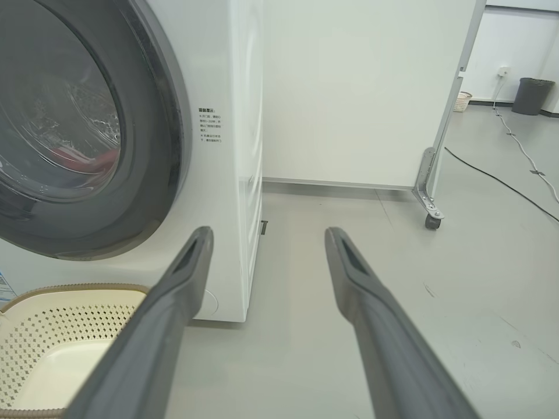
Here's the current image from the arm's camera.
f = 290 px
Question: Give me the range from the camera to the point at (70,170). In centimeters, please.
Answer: 47.4 centimeters

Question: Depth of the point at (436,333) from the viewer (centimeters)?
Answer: 61.7 centimeters

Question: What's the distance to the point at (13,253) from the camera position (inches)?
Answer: 18.8 inches

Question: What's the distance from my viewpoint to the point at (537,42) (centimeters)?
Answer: 241.6 centimeters

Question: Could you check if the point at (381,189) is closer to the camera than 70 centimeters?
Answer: no

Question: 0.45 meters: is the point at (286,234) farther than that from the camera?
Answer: yes

